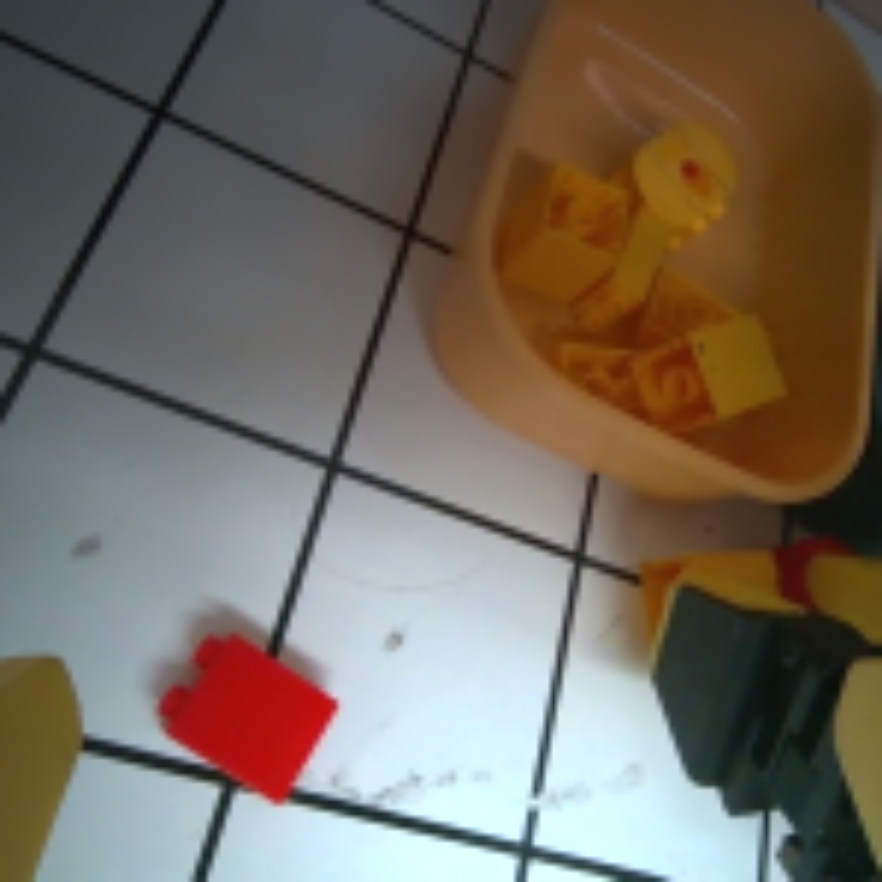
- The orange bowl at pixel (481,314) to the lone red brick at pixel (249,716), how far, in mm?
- ~135 millimetres
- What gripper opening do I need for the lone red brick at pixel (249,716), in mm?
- ~40 millimetres
